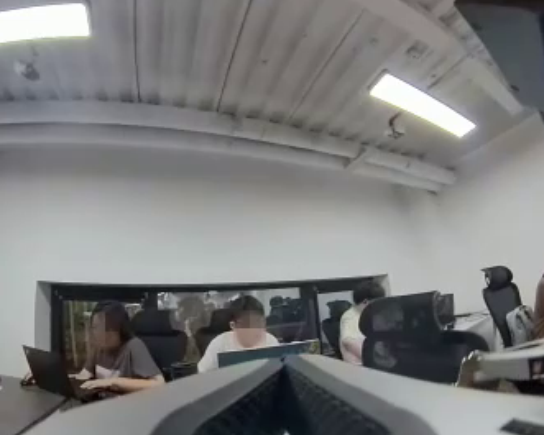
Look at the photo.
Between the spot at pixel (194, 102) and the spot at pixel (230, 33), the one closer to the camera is the spot at pixel (230, 33).
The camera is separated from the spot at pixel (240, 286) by 2.08 metres.
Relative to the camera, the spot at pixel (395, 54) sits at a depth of 1.67 metres.
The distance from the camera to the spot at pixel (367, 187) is 2.95 metres.
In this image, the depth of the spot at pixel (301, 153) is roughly 2.12 metres.
